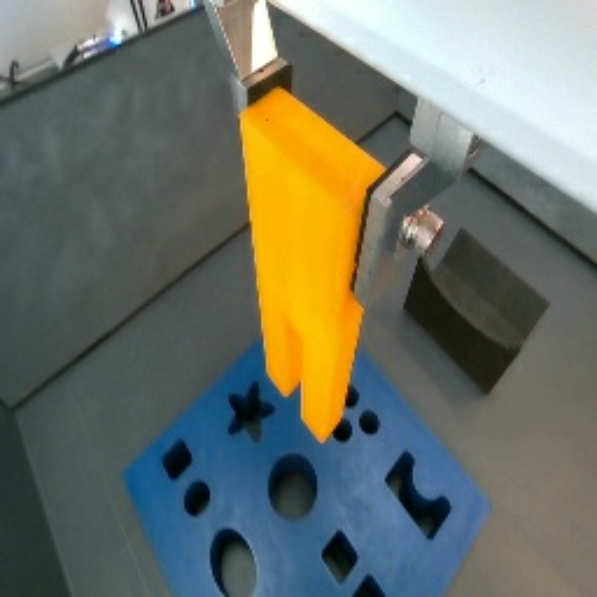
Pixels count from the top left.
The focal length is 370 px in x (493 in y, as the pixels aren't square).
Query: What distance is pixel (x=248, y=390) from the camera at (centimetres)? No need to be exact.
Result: Pixel (x=248, y=390) sits about 35 cm away.
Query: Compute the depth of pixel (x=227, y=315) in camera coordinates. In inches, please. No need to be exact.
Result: Estimated at 18 in.
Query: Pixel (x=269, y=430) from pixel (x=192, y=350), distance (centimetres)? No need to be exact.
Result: approx 14 cm
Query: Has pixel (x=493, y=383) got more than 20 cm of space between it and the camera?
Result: yep
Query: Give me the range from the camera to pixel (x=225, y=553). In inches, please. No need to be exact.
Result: 13 in.
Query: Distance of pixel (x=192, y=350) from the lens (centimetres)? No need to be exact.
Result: That's 43 cm.
